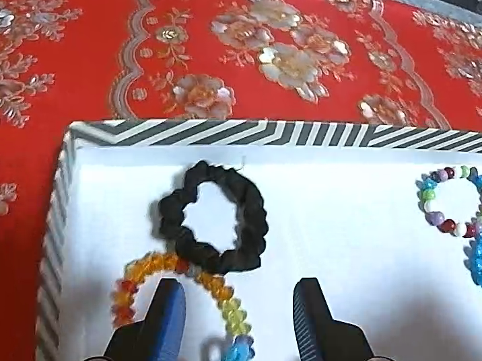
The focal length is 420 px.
> Is a small rightward camera yaw a good way to centre the white tray at <347, 222>? Format: JSON
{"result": "yes"}
> If you had to point to where the white tray at <347, 222> is, would you point left or right of centre? Format: JSON
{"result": "right"}
